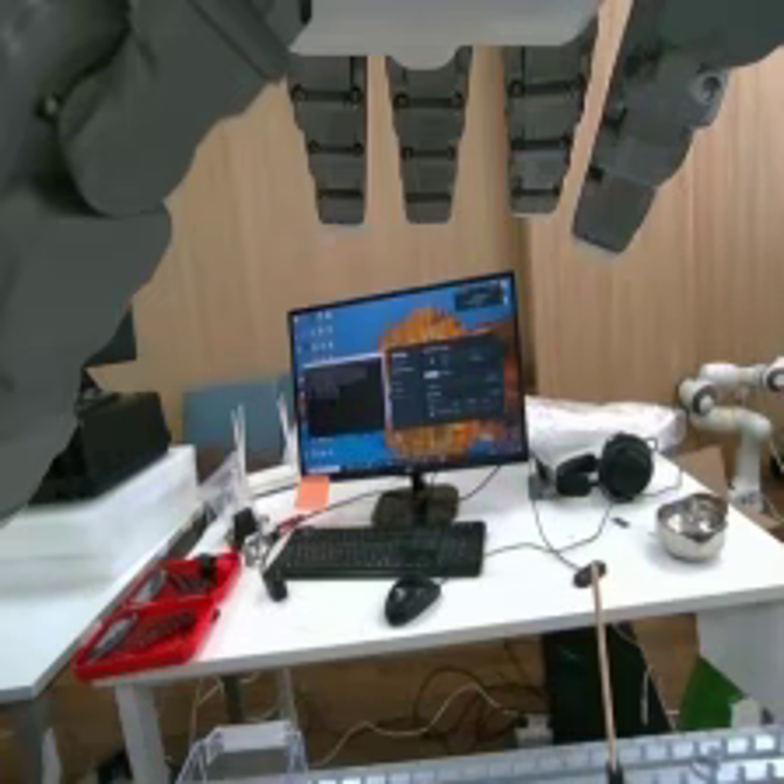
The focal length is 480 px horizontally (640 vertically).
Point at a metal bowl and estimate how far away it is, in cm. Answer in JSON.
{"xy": [691, 526], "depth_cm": 82.9}
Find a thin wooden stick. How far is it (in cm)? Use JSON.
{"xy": [596, 593], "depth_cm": 39.3}
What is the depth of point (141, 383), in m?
2.98
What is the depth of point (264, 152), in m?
2.79
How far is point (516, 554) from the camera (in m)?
0.93
